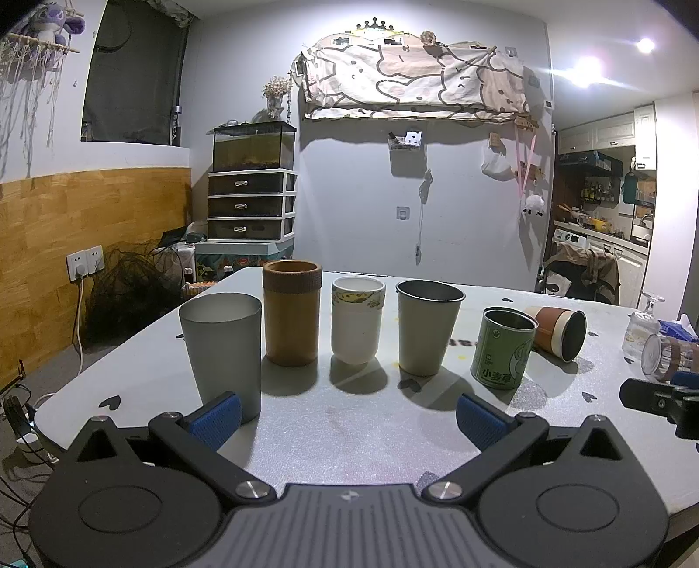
For a robot that picked up the grey tumbler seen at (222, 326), which way would it carry it to reach the grey cup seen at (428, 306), left or right in the frame? Answer: right
Is the grey cup more than 4.3 inches wide? Yes or no? Answer: no
